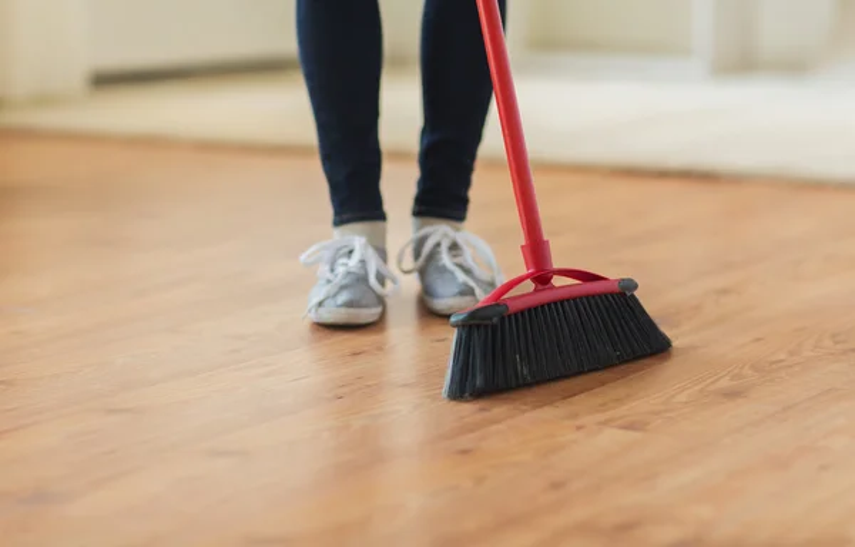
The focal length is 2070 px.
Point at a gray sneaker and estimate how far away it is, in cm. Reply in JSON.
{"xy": [451, 268], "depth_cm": 276.2}
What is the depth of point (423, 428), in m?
2.287
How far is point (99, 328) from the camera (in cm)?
268.3
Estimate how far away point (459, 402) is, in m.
2.368
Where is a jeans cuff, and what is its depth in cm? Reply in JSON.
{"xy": [358, 218], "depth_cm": 277.8}
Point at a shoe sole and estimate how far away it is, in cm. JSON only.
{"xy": [346, 316], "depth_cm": 267.9}
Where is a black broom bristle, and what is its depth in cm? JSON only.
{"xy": [549, 345], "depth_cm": 241.0}
